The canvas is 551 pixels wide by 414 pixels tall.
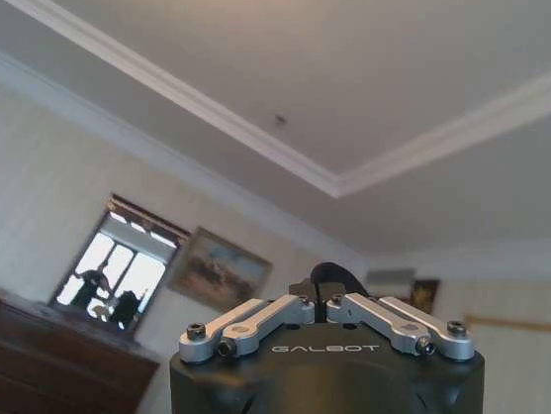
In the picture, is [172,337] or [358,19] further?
[172,337]

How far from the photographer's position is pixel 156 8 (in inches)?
79.21

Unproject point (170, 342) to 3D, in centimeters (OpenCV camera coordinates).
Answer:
(-85.6, 110.4, 324.1)

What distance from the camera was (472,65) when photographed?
4.968 feet

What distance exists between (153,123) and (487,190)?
2403mm

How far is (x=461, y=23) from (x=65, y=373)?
292.3cm

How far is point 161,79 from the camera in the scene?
2.573 meters

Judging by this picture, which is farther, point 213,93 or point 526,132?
point 213,93

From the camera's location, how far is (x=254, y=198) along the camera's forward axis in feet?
12.088

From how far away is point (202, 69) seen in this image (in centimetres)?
235.1

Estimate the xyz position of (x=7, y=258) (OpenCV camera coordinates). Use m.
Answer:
(-1.968, 0.373, 2.938)

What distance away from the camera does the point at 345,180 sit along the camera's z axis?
9.184 ft

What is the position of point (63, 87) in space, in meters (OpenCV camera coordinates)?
(-1.694, -0.957, 3.160)

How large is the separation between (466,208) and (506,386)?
3.260 feet

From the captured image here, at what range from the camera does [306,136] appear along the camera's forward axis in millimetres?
2549

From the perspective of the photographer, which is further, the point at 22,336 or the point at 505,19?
the point at 22,336

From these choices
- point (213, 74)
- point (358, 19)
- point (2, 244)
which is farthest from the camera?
point (2, 244)

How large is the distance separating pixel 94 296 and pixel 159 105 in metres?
1.555

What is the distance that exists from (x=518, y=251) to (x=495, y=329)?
0.513 metres

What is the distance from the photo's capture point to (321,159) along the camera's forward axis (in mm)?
2758

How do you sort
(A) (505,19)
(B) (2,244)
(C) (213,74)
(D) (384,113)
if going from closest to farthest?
(A) (505,19) < (D) (384,113) < (C) (213,74) < (B) (2,244)

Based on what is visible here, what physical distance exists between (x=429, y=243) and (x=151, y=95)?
230.7 cm

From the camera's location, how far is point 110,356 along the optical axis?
2.674 meters
